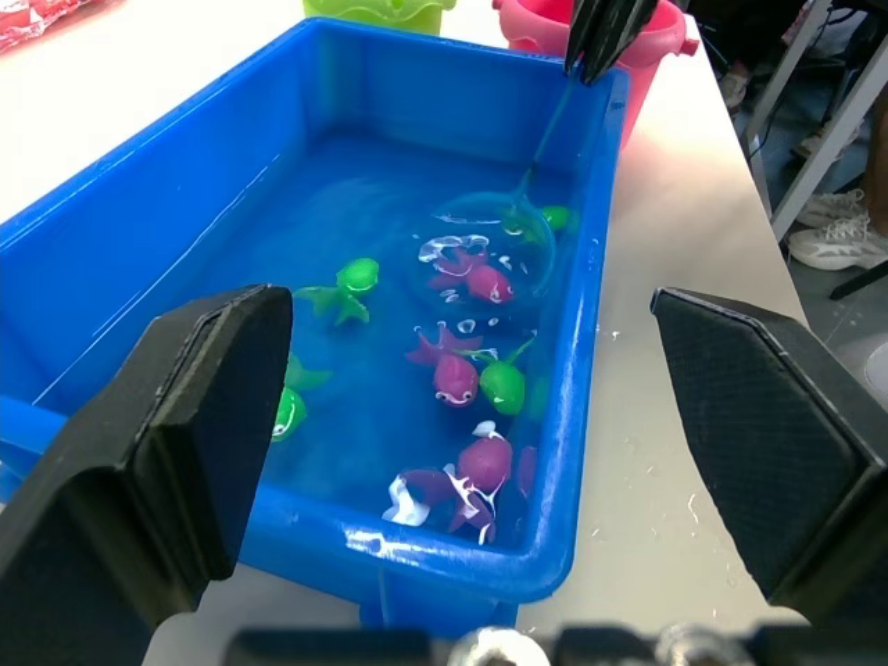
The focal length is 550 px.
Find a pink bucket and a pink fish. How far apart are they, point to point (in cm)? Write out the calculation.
Pink bucket: pixel (534, 27), depth ≈ 31.7 cm
Pink fish: pixel (489, 285), depth ≈ 25.6 cm
Offset in the image plane ≈ 16.0 cm
Depth offset = 31.7 − 25.6 = 6.1 cm
Straight-line distance = √(offset in the image plane² + depth offset²) = √(16.0² + 6.1²) = 17.1 cm
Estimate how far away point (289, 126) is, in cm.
32.2
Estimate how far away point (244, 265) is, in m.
0.266
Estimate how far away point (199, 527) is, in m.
0.065
